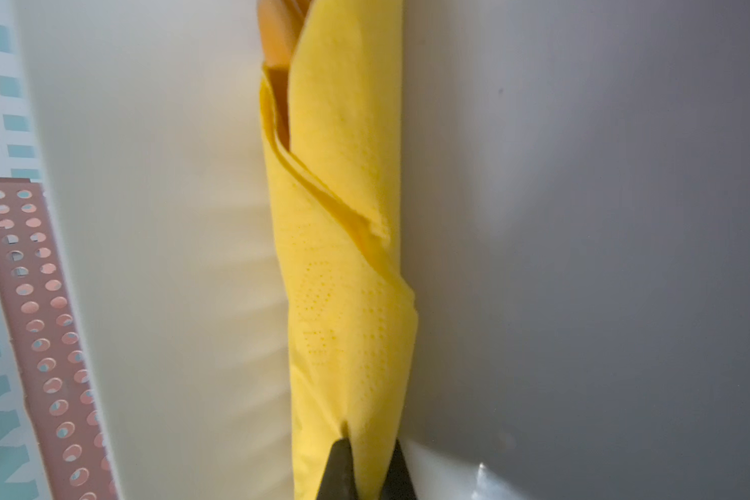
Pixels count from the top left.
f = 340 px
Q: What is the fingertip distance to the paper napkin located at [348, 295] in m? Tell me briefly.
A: 0.05 meters in a straight line.
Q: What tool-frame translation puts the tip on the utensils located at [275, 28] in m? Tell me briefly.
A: I'd say 0.02 meters to the left, 0.10 meters up and 0.03 meters forward.
